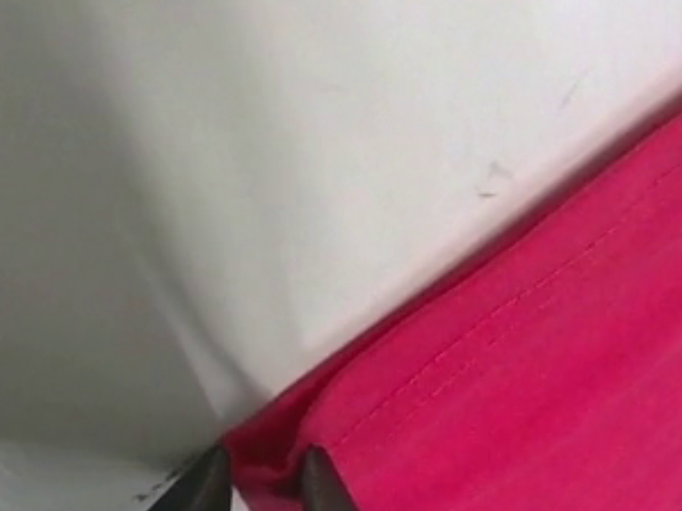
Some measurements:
From this vantage point, how far off is the surface at x=329, y=160, in metres? around 0.119 m
Not the pixel distance, the real one: how far is the surface at x=482, y=142 from the surface at x=603, y=14, in metres? around 0.024 m
Q: distance between the surface at x=131, y=295 and the surface at x=329, y=160, in metres? around 0.031 m
What depth would a depth sensor at the camera report for the surface at x=603, y=14, in metres? around 0.132 m
Is the surface at x=279, y=420 nearer than 0.2 m to the camera or not? True or false? true
Tell me whether the surface at x=131, y=295 is closer to the camera than the surface at x=263, y=434. True or false? true
What's the distance from my viewpoint to the surface at x=69, y=457, in metres? around 0.124 m
the depth at the surface at x=482, y=142, in metres? around 0.134 m
